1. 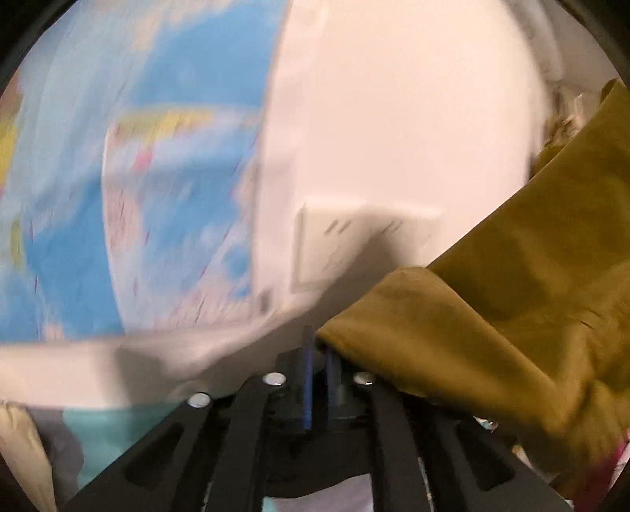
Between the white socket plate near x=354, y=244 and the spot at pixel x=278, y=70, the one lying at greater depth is the white socket plate near x=354, y=244.
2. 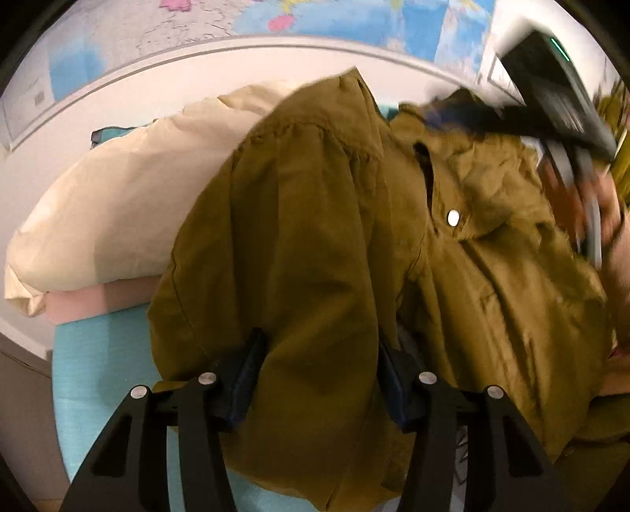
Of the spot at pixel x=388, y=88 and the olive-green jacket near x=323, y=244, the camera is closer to the olive-green jacket near x=323, y=244.
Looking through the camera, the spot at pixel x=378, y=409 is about 8.9 centimeters away.
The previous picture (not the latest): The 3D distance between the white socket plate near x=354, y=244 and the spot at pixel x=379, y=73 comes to 20.3 centimeters.
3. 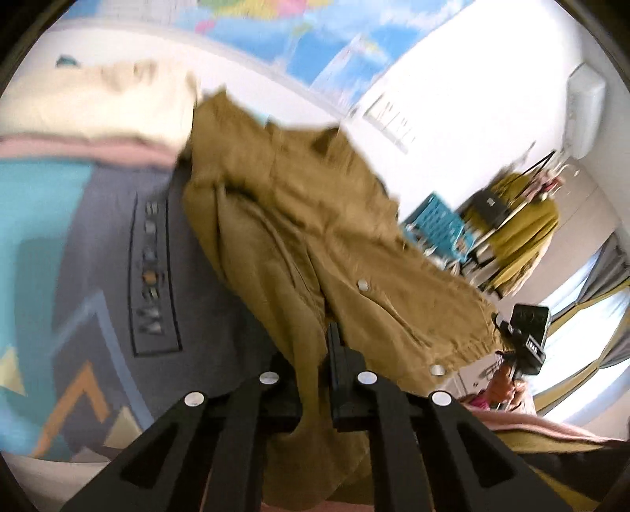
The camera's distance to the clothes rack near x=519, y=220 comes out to 87.5 centimeters.
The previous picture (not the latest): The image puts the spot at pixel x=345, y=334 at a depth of 8.6 centimeters.
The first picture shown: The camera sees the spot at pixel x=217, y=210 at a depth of 18.0 centimeters.
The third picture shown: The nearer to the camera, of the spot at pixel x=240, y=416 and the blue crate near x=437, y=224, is the spot at pixel x=240, y=416.
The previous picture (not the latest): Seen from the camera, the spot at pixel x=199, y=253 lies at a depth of 9.1 centimeters.
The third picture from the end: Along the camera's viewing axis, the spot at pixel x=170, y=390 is 21.6 centimeters out.
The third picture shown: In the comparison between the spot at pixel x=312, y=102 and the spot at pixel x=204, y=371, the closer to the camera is the spot at pixel x=204, y=371.
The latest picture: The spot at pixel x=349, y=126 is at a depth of 55.3 centimeters.
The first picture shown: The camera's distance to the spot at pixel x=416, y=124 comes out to 25.0 centimeters.
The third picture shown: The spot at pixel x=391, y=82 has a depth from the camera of 45.5 centimeters.
